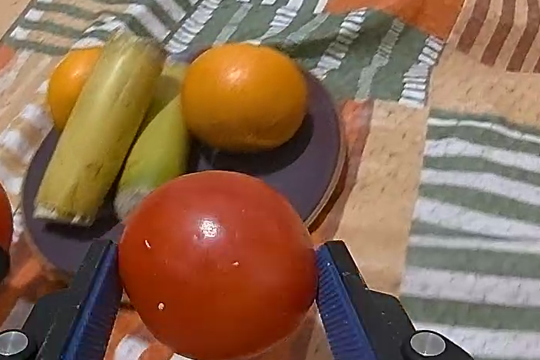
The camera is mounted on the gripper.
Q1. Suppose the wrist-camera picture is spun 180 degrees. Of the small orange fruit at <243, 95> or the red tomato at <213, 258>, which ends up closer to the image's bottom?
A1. The small orange fruit

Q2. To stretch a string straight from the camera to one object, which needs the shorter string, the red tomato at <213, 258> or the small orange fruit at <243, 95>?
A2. The red tomato

